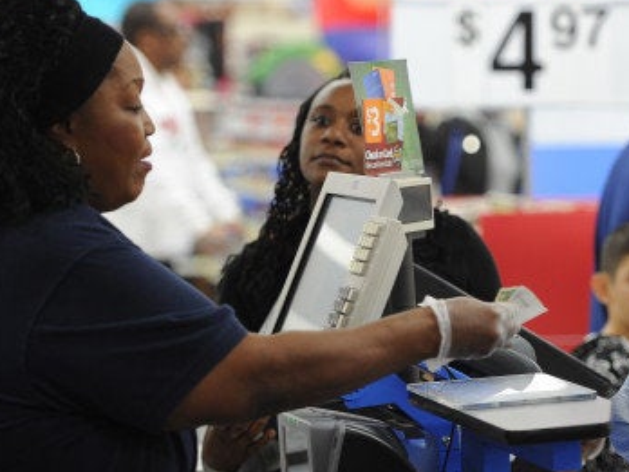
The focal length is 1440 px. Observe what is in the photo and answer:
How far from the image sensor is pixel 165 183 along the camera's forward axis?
6457 millimetres

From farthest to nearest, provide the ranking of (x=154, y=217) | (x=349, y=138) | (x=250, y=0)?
(x=250, y=0)
(x=154, y=217)
(x=349, y=138)

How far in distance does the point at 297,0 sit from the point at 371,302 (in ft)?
33.2

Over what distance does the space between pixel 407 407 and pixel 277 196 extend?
3.66 ft

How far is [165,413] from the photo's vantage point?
1.97 meters

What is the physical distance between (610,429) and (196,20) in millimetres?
9224

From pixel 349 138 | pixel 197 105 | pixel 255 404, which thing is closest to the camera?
pixel 255 404

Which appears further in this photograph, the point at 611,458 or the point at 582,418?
the point at 611,458

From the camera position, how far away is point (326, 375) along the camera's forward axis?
6.70 feet

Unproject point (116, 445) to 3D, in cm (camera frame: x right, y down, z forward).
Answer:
(-28, 30, 206)

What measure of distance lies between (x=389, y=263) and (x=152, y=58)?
4619 mm

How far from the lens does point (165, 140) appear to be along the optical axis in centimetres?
664

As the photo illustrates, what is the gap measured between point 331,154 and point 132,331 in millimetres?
1516

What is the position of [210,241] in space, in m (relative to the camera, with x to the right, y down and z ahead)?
(-0.47, 0.02, 6.64)

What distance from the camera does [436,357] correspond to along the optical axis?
2152 mm

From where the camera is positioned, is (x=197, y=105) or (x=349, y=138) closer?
(x=349, y=138)

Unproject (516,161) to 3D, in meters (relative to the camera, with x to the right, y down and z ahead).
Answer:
(1.21, -0.45, 8.64)

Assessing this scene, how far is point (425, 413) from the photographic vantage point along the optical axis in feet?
8.59

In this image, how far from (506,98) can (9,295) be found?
3338mm

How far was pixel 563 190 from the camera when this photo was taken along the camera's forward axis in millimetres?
5705

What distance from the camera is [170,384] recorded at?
6.43 ft

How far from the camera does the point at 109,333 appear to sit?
1961mm

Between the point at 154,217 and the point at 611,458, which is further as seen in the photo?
the point at 154,217
